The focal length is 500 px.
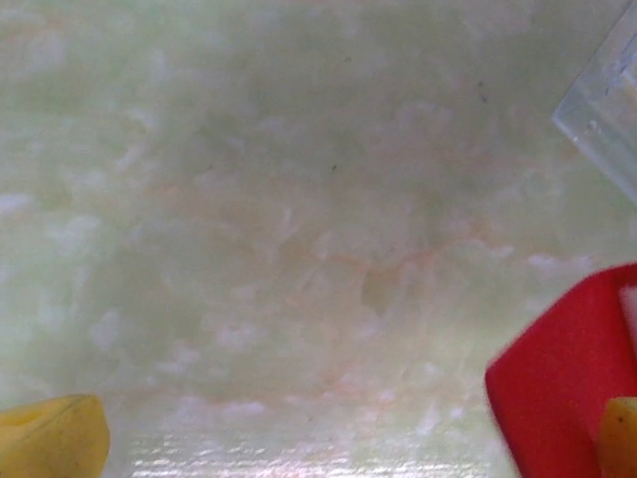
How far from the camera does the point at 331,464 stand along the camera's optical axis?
0.706 feet

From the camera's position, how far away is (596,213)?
0.24m

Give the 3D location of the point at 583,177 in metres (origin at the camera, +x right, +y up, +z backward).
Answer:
(0.130, 0.030, -0.236)

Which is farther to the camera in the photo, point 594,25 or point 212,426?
point 594,25

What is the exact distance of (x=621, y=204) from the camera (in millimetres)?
240

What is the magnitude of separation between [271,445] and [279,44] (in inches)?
6.66

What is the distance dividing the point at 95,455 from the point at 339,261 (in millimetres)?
135

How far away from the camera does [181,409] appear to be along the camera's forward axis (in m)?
0.20

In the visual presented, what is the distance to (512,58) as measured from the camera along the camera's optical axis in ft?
0.75

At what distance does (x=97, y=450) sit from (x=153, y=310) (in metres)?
0.11

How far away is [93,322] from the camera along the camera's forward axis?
0.20 meters

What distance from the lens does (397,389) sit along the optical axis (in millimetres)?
220

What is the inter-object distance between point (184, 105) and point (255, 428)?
0.14 m

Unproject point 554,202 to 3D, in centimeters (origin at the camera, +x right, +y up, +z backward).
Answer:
(11.4, 1.8, -23.3)

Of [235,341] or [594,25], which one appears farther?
[594,25]

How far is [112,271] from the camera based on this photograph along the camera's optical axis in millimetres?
198

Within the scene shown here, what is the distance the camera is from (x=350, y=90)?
214 millimetres

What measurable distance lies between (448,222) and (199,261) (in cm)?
11.0

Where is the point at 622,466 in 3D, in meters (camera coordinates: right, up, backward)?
(0.054, -0.040, -0.084)

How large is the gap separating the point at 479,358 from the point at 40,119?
21.0 cm

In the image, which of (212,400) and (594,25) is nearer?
(212,400)
